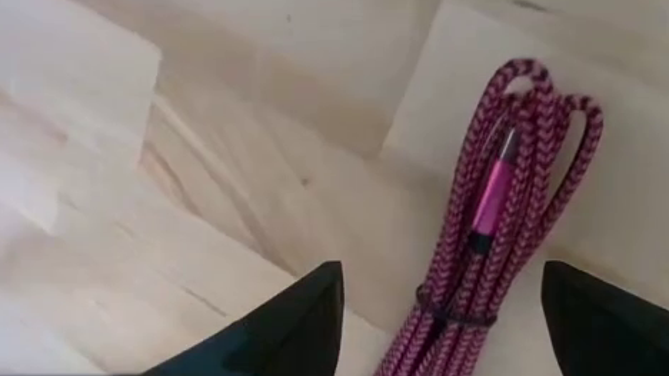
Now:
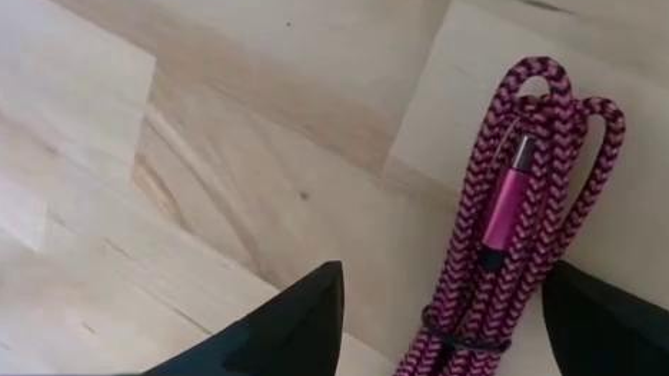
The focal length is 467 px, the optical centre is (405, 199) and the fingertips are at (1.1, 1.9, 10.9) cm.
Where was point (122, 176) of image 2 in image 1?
[131, 162]
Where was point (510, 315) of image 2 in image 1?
[496, 293]
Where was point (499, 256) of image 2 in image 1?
[487, 240]
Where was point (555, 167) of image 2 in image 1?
[538, 159]
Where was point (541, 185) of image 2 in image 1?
[525, 175]
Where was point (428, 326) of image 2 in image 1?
[421, 303]
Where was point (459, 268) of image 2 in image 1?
[450, 250]
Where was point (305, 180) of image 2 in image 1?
[305, 168]
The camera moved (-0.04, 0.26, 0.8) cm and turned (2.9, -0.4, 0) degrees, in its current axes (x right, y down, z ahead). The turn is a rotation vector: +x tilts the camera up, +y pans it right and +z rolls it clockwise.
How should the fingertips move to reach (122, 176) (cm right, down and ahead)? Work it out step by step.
Match in image 1: (131, 162)
Lens distortion: small
With the camera's turn undone = (131, 162) rotated by (-2.9, 0.4, 0) degrees = (136, 186)
Shift in x = 136 - 122 = 14 px
Pixels from centre = 136 - 405 = -269 px
Depth = (focal length · move right - pixels from centre · move ahead) / shift = (467 · (-0.04) - (-269) · 0.8) / 14 = (-18.68 - (-215.2)) / 14 = 196.52 / 14 = 14.0 cm
Right of the camera = (x - centre x) · depth / focal length = (122 - 405) · 14.0 / 467 = -8.5 cm
Down from the camera = (y - centre y) · depth / focal length = (176 - 199) · 14.0 / 467 = -0.7 cm
From the fingertips = (right, down, depth) - fingertips = (-8.5, -0.7, 14.0) - (1.1, 1.9, 10.9) = (-9.6, -2.6, 3.1) cm
Between the fingers? no
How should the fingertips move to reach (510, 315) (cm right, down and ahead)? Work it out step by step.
Match in image 1: (496, 293)
Lens distortion: small
With the camera's turn undone = (496, 293) rotated by (-2.9, 0.4, 0) degrees = (500, 318)
Shift in x = 500 - 510 = -10 px
Pixels from centre = 500 - 405 = 95 px
Depth = (focal length · move right - pixels from centre · move ahead) / shift = (467 · (-0.04) - 95 · 0.8) / (-10) = (-18.68 - 76) / (-10) = -94.68 / (-10) = 9.5 cm
Right of the camera = (x - centre x) · depth / focal length = (510 - 405) · 9.5 / 467 = 2.1 cm
Down from the camera = (y - centre y) · depth / focal length = (315 - 199) · 9.5 / 467 = 2.4 cm
From the fingertips = (right, down, depth) - fingertips = (2.1, 2.4, 9.5) - (1.1, 1.9, 10.9) = (1.0, 0.5, -1.4) cm
Between the fingers? yes
